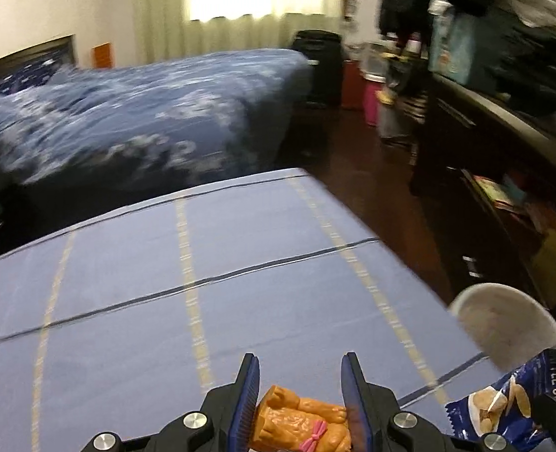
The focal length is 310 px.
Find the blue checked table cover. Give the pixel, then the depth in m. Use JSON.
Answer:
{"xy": [128, 330], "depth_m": 0.228}

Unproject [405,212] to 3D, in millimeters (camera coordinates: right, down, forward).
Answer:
(571, -75, 1305)

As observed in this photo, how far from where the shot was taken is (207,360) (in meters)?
0.207

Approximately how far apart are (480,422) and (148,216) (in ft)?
1.293

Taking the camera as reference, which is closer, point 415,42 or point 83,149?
point 83,149

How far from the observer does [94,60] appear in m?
2.327

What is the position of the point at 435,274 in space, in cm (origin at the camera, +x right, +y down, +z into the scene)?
(56.0, 15.6, 97.9)

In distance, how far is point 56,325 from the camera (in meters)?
0.230

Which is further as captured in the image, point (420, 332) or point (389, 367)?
point (420, 332)

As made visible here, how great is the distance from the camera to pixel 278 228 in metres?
0.341

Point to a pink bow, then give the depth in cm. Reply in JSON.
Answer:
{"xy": [313, 437], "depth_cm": 8.1}

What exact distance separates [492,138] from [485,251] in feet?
1.052

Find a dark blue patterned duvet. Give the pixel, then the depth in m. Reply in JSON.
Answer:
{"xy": [128, 110], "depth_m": 0.591}

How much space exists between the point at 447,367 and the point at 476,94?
36.00 inches

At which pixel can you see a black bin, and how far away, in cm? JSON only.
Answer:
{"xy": [318, 65], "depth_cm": 238.9}

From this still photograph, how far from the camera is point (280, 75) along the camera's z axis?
0.924 meters

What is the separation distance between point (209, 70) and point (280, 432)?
1.041 m

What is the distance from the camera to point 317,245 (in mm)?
315

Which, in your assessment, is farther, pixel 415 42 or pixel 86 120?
pixel 415 42

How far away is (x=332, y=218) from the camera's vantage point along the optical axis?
35.6 centimetres

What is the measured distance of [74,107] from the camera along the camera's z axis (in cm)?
68.2
